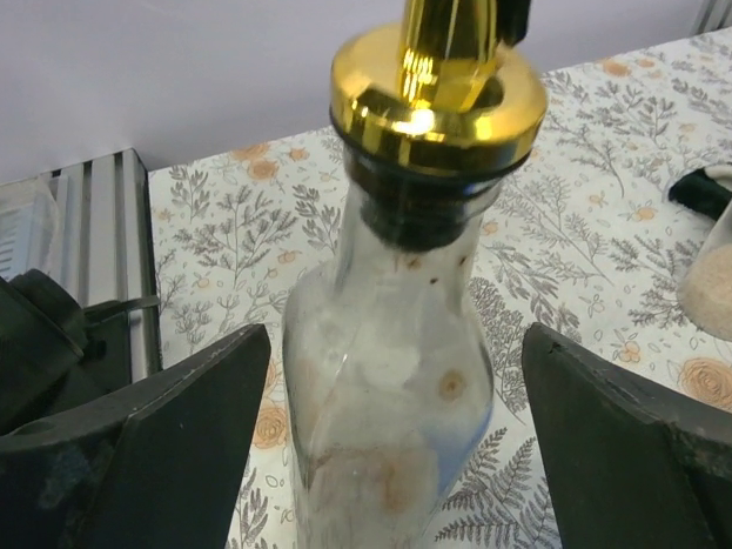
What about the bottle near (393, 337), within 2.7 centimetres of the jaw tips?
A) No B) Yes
A)
